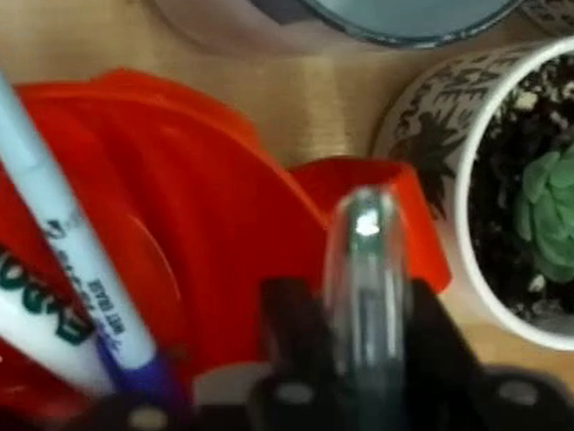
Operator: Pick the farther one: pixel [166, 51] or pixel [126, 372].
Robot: pixel [166, 51]
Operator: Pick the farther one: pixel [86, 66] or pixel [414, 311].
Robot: pixel [86, 66]
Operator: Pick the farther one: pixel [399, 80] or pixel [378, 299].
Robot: pixel [399, 80]
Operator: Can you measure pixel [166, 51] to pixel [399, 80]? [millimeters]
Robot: 73 millimetres
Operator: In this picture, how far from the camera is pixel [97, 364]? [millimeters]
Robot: 236 millimetres
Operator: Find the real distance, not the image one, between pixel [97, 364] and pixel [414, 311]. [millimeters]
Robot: 105 millimetres
